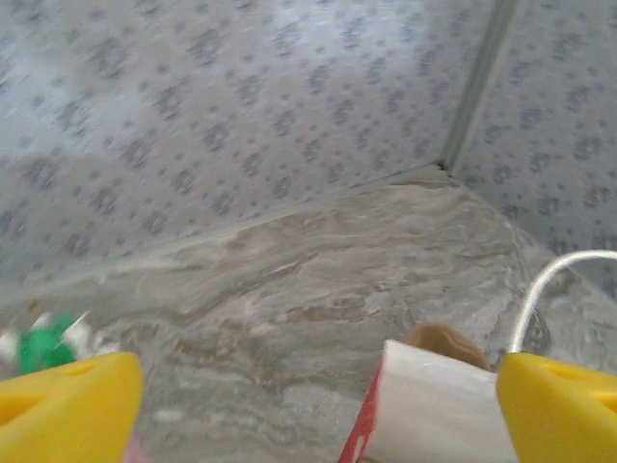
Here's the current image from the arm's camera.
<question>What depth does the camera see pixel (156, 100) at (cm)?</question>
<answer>49.7 cm</answer>
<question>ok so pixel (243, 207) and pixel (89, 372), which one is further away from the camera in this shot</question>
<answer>pixel (243, 207)</answer>
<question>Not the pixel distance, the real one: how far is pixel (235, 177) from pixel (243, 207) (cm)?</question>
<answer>6.9 cm</answer>
